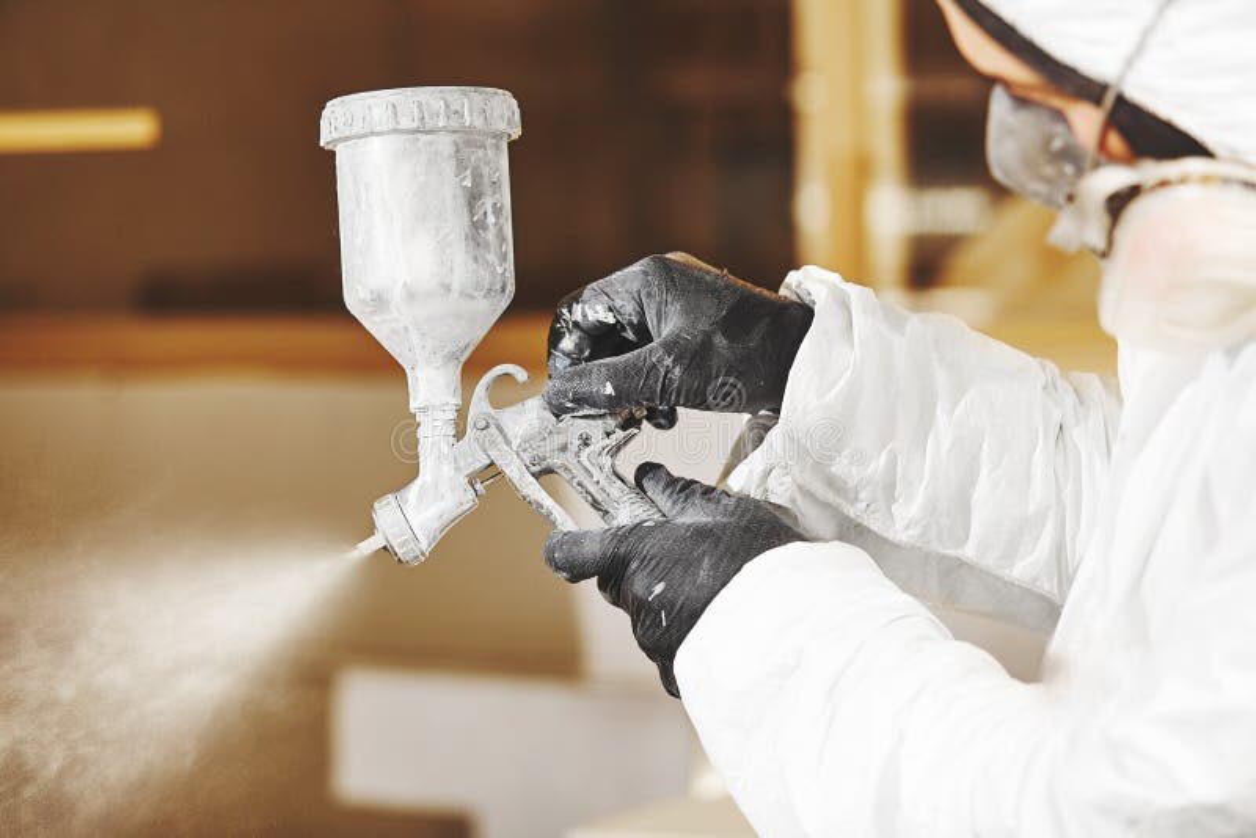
**Question:** gripper aperture needed for the black glove at (674, 342) (m)? No need to be exact. Reply in plain English.
**Answer:** I'd put it at 0.08 metres.

**Question:** Estimate the actual length of the ribbed cup lid at (418, 113). I need it in m. No need to be exact. Reply in plain English.
**Answer:** Around 0.09 metres long.

**Question:** Can you tell how far the black glove at (674, 342) is from the camera (m)? No need to be exact. Reply in plain English.
**Answer:** Roughly 1.05 metres.

**Question:** For the log: distance between the spray gun at (452, 305) and the black glove at (674, 342) (m)? No need to be exact. Reply in plain English.
**Answer:** Around 0.11 metres, point to point.

**Question:** Would the protective suit sleeve at (936, 452) go between two walls 0.3 metres apart? (yes/no)
**Answer:** Yes

